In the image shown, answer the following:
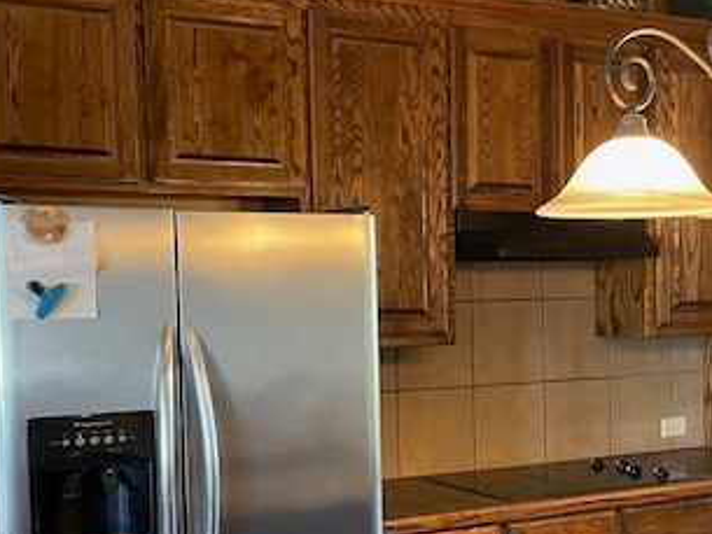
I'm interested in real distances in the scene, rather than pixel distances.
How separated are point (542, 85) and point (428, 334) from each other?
34.1 inches

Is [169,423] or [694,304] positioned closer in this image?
[169,423]

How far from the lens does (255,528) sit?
2564mm

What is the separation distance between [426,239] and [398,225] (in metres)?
0.10

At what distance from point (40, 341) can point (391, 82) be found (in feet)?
4.40

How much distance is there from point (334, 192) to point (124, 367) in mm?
937

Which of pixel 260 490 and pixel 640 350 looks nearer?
pixel 260 490

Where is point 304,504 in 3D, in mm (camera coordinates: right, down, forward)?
(-123, 567, 2624)

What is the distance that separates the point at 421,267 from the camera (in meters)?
3.24

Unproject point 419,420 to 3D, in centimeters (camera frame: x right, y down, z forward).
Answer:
(20, 50, 356)

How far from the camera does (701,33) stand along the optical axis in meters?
3.64

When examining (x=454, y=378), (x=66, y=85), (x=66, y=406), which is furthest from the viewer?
(x=454, y=378)

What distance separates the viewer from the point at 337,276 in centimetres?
268

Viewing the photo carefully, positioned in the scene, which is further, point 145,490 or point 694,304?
point 694,304

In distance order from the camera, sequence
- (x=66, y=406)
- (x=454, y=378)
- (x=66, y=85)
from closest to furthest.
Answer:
(x=66, y=406)
(x=66, y=85)
(x=454, y=378)

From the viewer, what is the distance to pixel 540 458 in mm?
3779

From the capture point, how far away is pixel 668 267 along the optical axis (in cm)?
368

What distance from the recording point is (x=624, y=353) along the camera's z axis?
3.96 m

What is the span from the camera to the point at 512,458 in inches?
147

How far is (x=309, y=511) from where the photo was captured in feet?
8.63

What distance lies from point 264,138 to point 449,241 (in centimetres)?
62

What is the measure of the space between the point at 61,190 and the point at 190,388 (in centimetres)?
72

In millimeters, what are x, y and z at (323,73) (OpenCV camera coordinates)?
(-88, -533, 3154)
